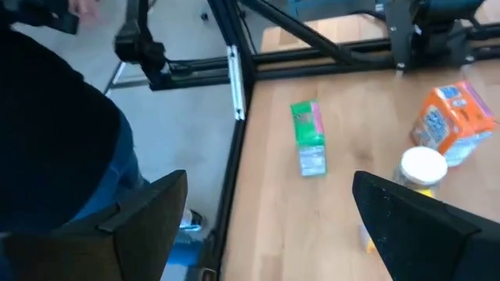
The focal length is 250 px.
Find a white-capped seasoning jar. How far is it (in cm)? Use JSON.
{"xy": [420, 171], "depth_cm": 29.4}
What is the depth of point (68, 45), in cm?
295.7
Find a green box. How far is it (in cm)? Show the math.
Pixel: (309, 133)
Edges: (296, 140), (323, 136)
Span in the image = sqrt((323 - 296)^2 + (140 - 136)^2) = 27 px
Real span ≈ 3.6 cm
Depth = focal length * real span / span in the image = 250 * 3.6 / 27 = 33.3 cm
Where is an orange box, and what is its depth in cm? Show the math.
Pixel: (455, 121)
Edges: (427, 97), (474, 148)
Span in the image = sqrt((474 - 427)^2 + (148 - 97)^2) = 69 px
Real span ≈ 8.6 cm
Depth = focal length * real span / span in the image = 250 * 8.6 / 69 = 31.2 cm
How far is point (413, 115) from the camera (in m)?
0.444
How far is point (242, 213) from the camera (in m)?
0.444
